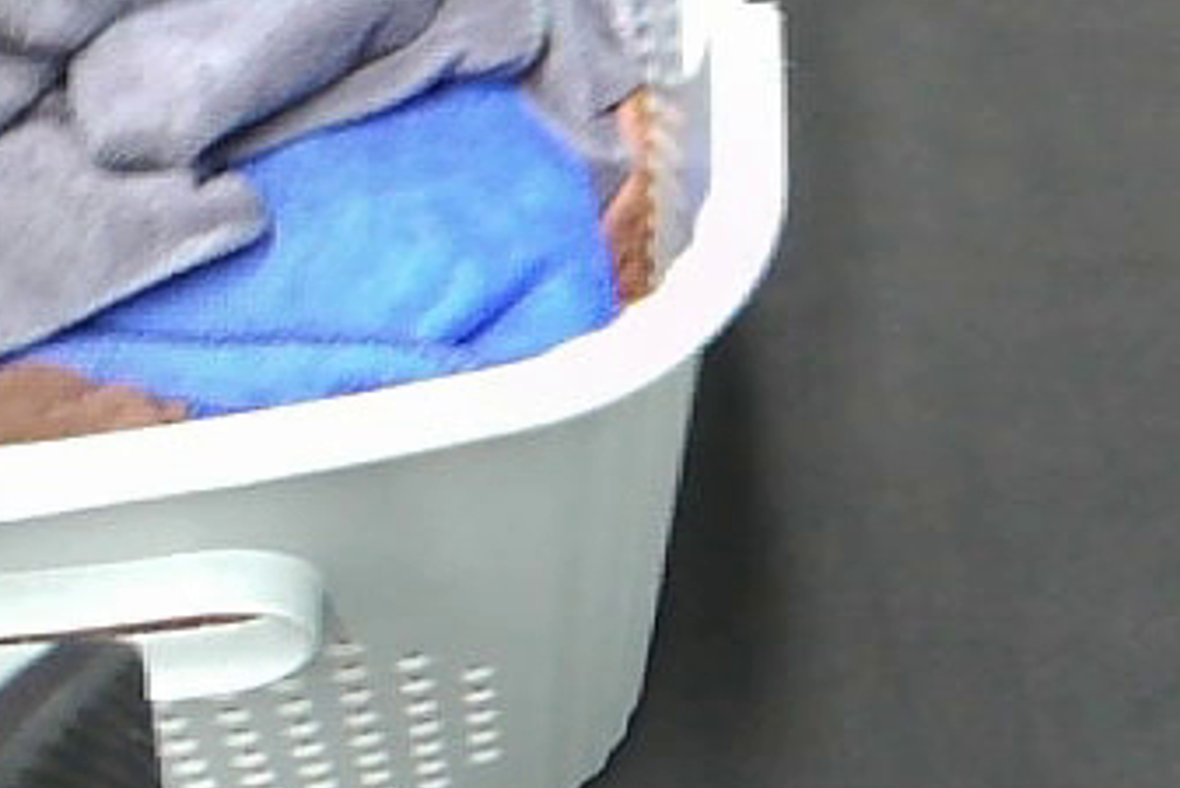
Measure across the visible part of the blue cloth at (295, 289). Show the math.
True size: about 12.4 cm
Edges: (73, 370), (590, 183)
Size in pixels = sqrt((590 - 73)^2 + (370 - 183)^2) = 550 px
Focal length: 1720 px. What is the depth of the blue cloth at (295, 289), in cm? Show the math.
Distance from the camera = focal length * true size / size in pixels = 1720 * 12.4 / 550 = 38.8 cm
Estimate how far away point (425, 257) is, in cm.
38.7
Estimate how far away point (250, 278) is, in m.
0.390
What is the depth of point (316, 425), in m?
0.213
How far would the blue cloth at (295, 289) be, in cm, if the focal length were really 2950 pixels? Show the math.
Distance from the camera = focal length * true size / size in pixels = 2950 * 12.4 / 550 = 66.5 cm
